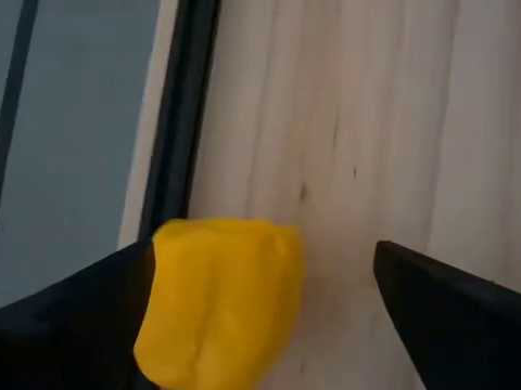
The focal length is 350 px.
[request] Give the two-axis move, ignoring depth, that centers the gripper on the yellow pepper seen at column 220, row 298.
[reply] 0.7 inches left and 1.0 inches down.
[request] Determine the left-right offset of the black rail seen at column 183, row 119 from the fingertips.
[reply] That's 1.7 inches left.
[request] What is the up/down distance the TCP must travel in the tool frame to align with the black rail seen at column 183, row 119?
[reply] Should be 1.1 inches up.
[request] Along the approach axis only, how far from the fingertips to the yellow pepper seen at column 220, row 298?
[reply] 0.6 inches.
[request] if the hand moves 9 inches straight ahead, does it still fall short of the black rail seen at column 183, row 119
(yes/no)
[reply] no
